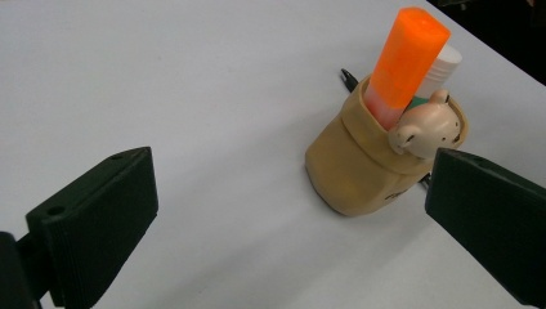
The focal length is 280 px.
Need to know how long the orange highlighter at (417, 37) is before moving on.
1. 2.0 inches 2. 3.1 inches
1. 2.0 inches
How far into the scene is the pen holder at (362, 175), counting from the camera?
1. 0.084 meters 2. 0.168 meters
2. 0.168 meters
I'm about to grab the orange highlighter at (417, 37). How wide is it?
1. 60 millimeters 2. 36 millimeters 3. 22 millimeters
3. 22 millimeters
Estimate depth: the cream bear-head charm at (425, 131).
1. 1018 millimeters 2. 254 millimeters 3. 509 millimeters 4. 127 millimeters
4. 127 millimeters
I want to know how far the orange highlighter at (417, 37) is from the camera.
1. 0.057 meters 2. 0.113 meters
2. 0.113 meters
